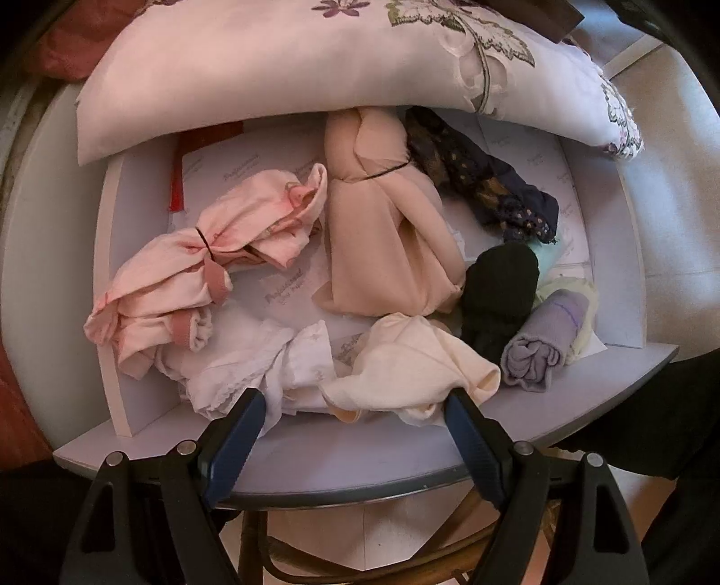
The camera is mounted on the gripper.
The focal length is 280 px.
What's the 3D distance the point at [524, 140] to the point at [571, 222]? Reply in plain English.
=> That's roughly 3.2 inches.
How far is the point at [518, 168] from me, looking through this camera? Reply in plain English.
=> It's about 6.8 inches away.
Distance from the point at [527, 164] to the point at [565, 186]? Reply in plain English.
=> 1.8 inches or so.
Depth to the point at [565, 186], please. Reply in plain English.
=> Its depth is about 6.8 inches.
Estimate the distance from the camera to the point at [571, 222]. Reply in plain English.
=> About 6.9 inches from the camera.
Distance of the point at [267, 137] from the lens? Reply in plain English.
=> I'd say 6.5 inches.
